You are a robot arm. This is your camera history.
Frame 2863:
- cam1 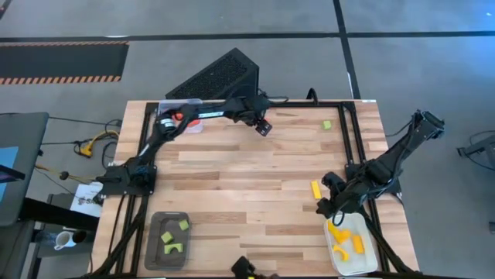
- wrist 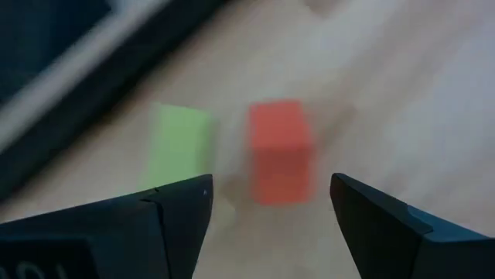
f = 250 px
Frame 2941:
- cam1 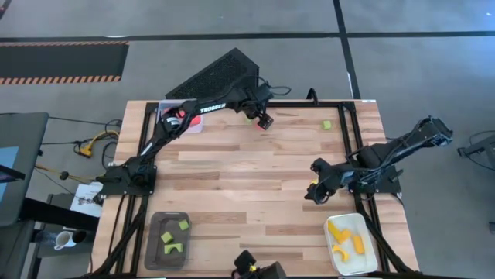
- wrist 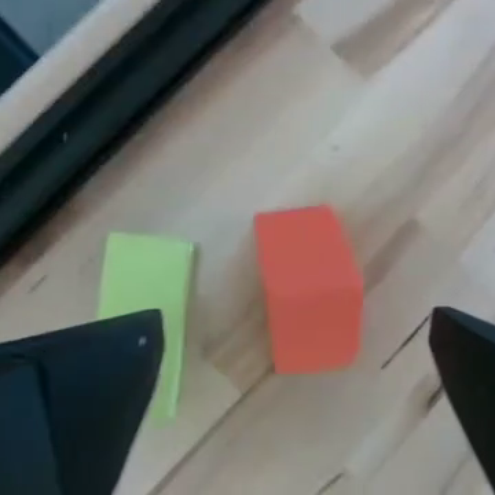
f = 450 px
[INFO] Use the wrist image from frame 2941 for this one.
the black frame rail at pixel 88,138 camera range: 5.9 inches
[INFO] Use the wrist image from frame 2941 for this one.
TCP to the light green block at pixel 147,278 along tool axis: 1.5 inches
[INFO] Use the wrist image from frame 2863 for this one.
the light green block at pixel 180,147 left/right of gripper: Left
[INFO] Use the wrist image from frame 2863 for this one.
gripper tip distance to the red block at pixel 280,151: 1.0 inches
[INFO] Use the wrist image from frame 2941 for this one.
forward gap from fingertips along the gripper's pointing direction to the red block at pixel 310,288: 1.3 inches
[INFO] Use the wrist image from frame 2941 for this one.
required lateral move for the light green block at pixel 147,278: Left
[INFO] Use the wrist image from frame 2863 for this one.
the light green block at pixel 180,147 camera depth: 5.6 inches
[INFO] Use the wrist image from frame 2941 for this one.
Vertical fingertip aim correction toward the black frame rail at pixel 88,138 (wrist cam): Up
